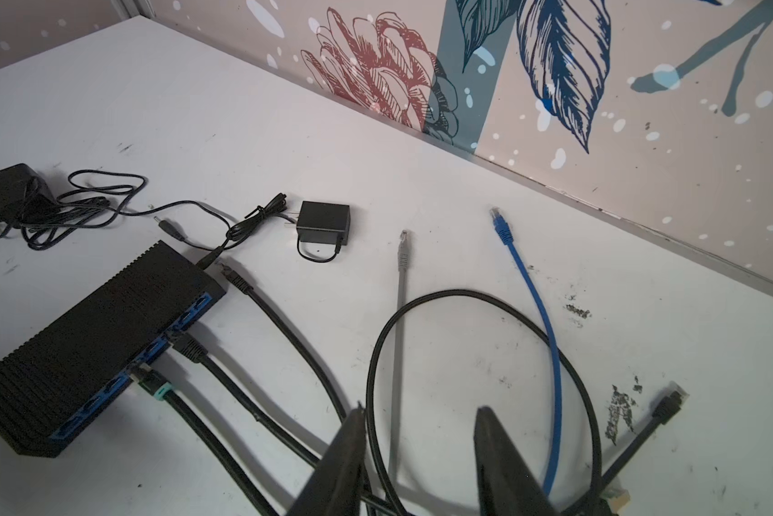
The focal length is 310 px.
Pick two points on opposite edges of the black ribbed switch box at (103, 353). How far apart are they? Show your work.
Physical size ≈ 7.0 cm
Edges: (65, 313), (129, 381)
Size in the image = √((129 − 65)² + (381 − 313)²) = 93 px
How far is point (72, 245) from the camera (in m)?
0.29
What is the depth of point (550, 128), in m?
0.40
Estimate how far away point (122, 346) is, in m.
0.23
